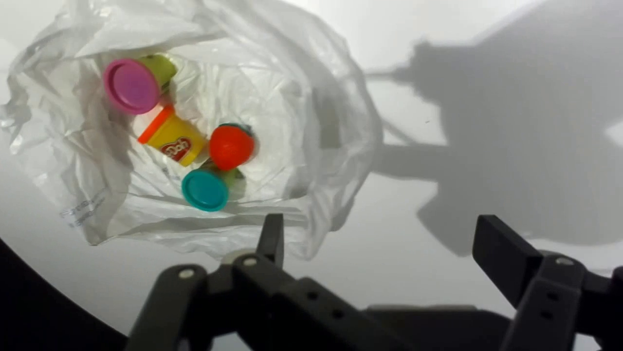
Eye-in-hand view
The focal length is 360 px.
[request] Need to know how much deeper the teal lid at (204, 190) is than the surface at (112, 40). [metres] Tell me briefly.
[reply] 0.077 m more distance.
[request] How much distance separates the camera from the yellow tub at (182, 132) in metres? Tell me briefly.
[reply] Estimated at 0.371 m.
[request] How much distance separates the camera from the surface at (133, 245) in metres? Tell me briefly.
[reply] 0.519 m.
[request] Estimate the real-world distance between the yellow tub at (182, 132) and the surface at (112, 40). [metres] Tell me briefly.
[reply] Roughly 0.104 m.
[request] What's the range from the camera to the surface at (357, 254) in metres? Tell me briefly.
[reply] Estimated at 0.460 m.
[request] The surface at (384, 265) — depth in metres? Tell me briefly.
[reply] Around 0.462 m.
